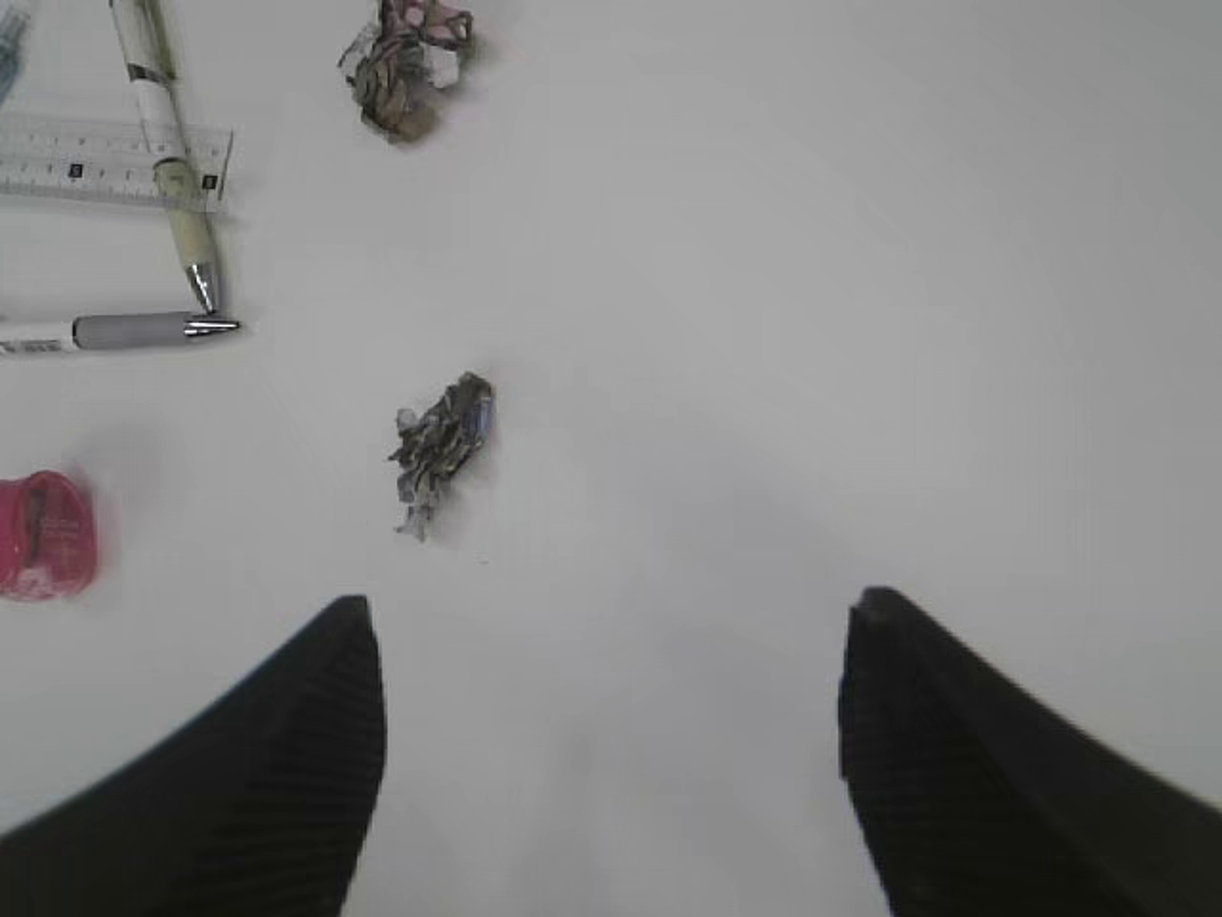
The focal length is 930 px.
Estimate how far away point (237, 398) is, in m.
0.324
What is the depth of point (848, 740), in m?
0.116
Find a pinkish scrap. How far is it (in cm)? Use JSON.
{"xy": [403, 65], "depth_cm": 31.4}
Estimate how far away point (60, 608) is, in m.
0.321
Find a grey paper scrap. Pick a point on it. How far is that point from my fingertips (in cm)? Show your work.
Where the fingertips would meet: at (605, 618), depth: about 12.1 cm
Grey paper scrap: at (440, 442), depth: about 29.8 cm
Ahead = object depth - fingertip depth = 29.8 - 12.1 = 17.7 cm
Right of the fingertips: about -5.5 cm
Down from the fingertips: about -1.9 cm
Total distance = sqrt(ahead^2 + right^2 + down^2) = sqrt(17.7^2 + (-5.5)^2 + (-1.9)^2) = 18.6 cm
